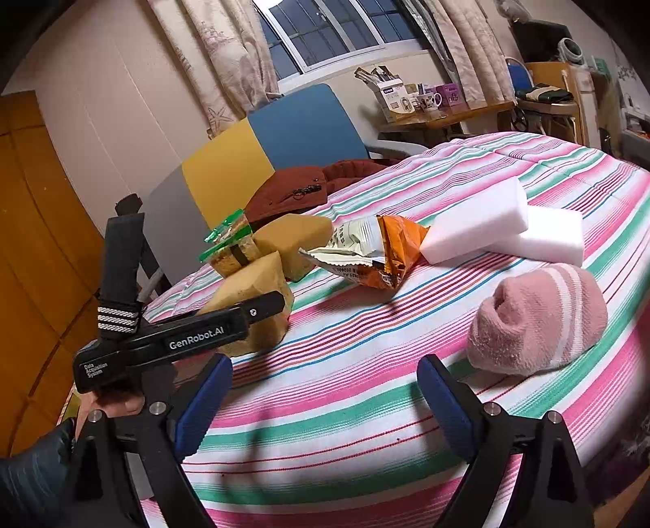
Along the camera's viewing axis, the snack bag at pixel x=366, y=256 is 174 millimeters out.
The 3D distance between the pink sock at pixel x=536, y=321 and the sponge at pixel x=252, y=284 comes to 199 millimeters.
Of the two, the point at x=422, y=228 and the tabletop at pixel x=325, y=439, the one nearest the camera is the tabletop at pixel x=325, y=439.
